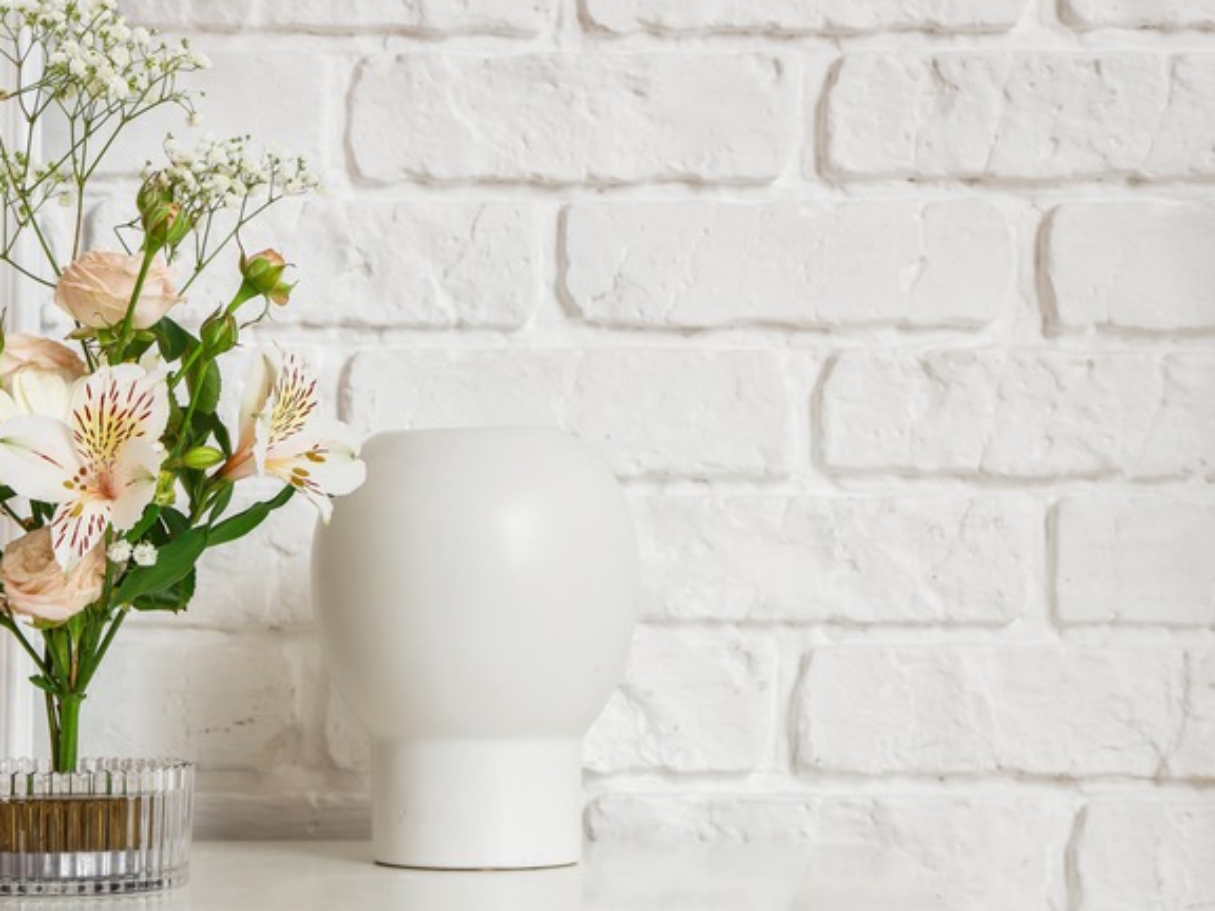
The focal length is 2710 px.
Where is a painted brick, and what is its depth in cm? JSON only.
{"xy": [1036, 713], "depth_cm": 126.4}
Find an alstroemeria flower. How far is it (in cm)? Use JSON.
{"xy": [74, 448], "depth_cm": 103.0}
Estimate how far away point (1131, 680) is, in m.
1.26
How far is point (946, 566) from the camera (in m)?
1.27
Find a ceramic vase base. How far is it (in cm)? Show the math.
Location: (477, 804)
Edges: (372, 804), (581, 804)
Apparent span = 581 - 372 = 209 px
Actual span ≈ 8.6 cm
Depth = focal length × actual span / apparent span = 2710 × 8.6 / 209 = 111.5 cm
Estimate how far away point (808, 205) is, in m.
1.29
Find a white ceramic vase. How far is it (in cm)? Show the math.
Location: (477, 635)
Edges: (469, 867), (486, 429)
Apparent span = √((486 - 469)² + (867 - 429)²) = 438 px
Actual span ≈ 17.9 cm
Depth = focal length × actual span / apparent span = 2710 × 17.9 / 438 = 110.8 cm
